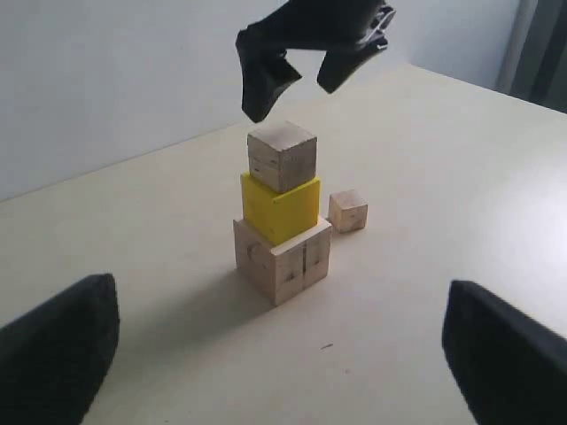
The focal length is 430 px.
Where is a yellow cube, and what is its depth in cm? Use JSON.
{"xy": [280, 216], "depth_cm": 43.3}
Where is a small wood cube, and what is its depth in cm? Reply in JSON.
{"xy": [282, 150], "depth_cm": 40.2}
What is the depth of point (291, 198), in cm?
43.0
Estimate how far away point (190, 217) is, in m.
0.615
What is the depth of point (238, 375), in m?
0.418
